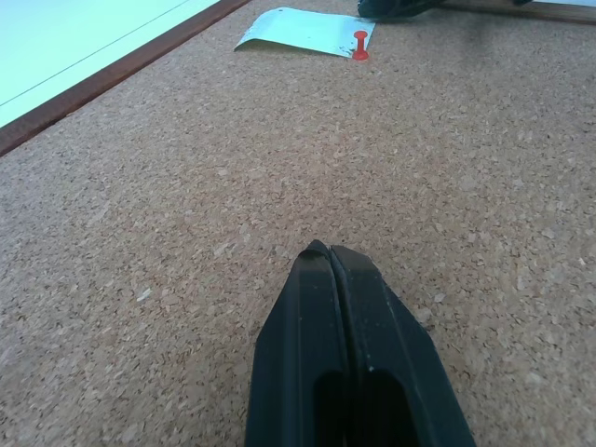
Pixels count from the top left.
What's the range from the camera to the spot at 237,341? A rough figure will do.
9 centimetres.

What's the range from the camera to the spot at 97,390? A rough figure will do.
9 centimetres.

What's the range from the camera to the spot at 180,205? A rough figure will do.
13 centimetres.

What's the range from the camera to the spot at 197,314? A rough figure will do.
10 centimetres.

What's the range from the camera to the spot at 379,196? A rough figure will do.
12 centimetres.

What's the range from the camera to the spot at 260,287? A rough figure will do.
10 centimetres.

